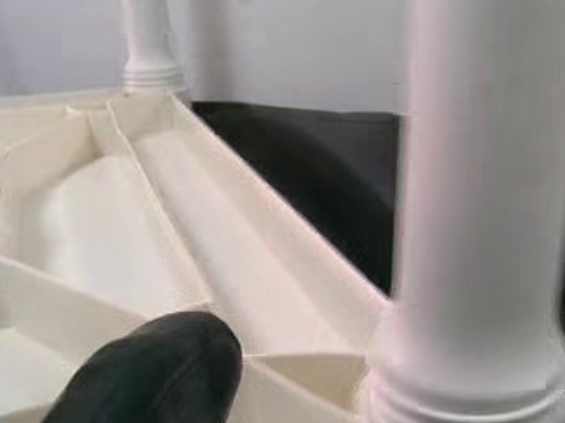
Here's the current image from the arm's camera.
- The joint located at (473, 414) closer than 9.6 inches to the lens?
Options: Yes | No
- Yes
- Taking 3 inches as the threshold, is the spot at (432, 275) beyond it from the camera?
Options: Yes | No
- Yes
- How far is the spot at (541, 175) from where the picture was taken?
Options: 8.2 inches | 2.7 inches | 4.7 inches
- 4.7 inches
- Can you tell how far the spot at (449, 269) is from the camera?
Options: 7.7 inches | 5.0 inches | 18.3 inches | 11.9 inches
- 5.0 inches
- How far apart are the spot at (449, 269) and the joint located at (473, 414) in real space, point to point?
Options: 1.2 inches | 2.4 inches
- 1.2 inches
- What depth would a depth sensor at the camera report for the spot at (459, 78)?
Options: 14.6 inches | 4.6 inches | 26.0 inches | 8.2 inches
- 4.6 inches
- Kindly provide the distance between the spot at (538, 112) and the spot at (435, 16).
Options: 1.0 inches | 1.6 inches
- 1.0 inches
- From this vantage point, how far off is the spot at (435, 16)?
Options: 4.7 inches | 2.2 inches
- 4.7 inches
